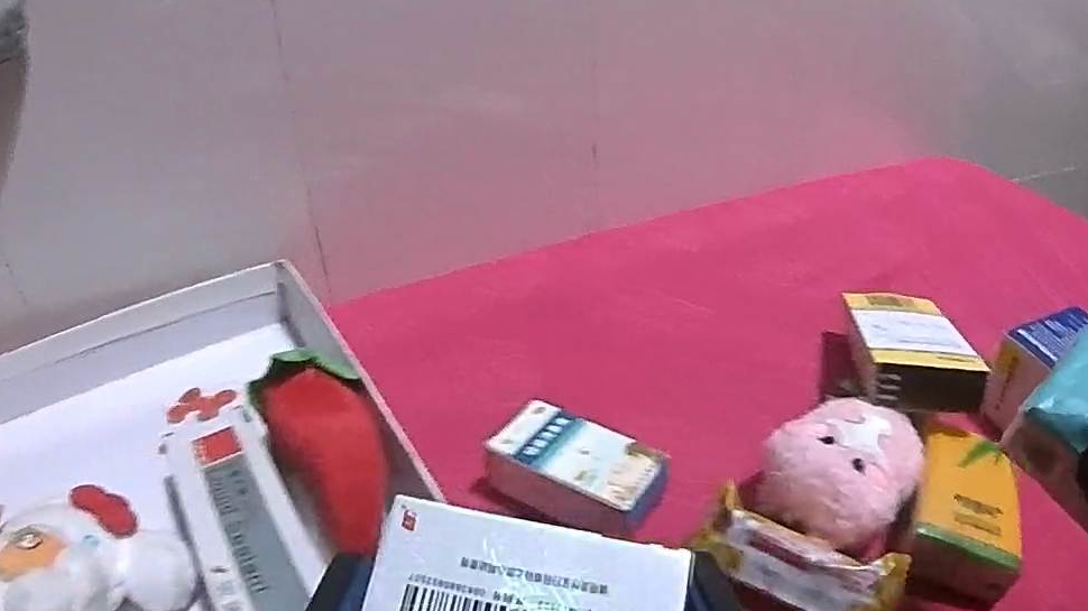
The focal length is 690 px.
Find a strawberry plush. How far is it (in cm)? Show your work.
Position in the image: (322, 442)
Opposite edges: (284, 473), (383, 428)
Size in pixels = √((383 - 284)² + (473 - 428)²) = 109 px
Physical size ≈ 4.4 cm
Depth = focal length · physical size / size in pixels = 690 · 4.4 / 109 = 27.9 cm
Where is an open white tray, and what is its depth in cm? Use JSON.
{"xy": [103, 352], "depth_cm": 35.4}
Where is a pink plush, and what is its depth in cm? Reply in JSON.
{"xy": [844, 470], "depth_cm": 23.6}
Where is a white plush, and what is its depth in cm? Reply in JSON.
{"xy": [53, 588], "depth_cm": 18.3}
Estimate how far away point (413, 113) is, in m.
0.383
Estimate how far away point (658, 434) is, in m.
0.314
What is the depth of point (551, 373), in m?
0.356
